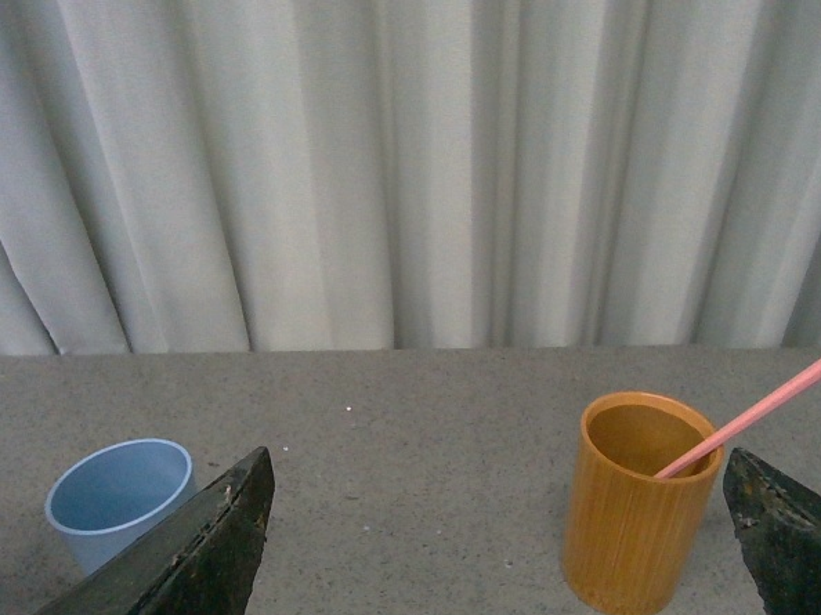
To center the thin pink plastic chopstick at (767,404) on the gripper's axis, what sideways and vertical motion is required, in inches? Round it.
7 inches to the right; 4 inches down

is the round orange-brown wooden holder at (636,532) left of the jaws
nope

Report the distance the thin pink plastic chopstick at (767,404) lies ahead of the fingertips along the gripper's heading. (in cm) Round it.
17 centimeters

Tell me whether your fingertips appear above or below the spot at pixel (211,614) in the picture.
above

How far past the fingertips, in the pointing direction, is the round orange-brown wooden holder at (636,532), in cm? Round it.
15 centimeters

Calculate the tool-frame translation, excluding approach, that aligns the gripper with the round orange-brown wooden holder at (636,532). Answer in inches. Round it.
4 inches to the right; 8 inches down

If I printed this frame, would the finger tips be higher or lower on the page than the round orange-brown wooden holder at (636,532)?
higher

